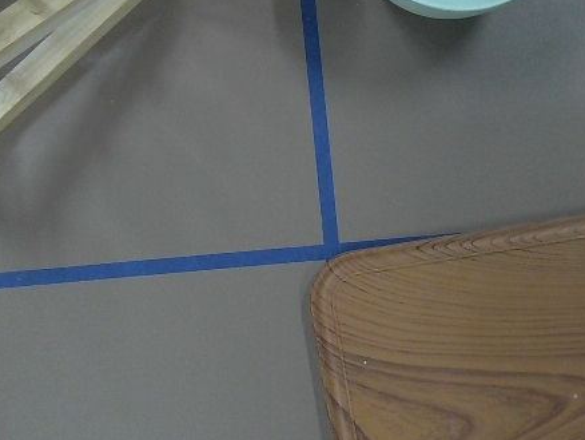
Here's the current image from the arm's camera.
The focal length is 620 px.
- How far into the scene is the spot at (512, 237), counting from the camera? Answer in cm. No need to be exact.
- 40 cm
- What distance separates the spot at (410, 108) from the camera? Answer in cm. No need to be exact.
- 42 cm
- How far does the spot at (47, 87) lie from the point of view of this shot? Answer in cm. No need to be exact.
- 40 cm
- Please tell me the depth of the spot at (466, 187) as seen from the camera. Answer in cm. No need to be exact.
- 41 cm
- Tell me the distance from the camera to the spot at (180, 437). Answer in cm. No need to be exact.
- 39 cm
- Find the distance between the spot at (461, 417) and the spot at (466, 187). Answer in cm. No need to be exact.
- 15 cm
